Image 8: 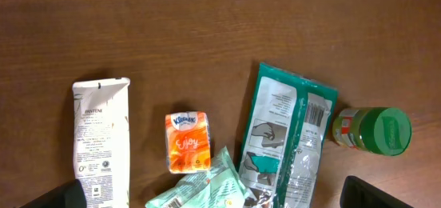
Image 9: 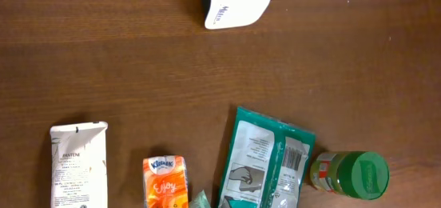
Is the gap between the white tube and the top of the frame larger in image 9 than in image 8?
Yes
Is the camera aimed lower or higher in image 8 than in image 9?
Lower
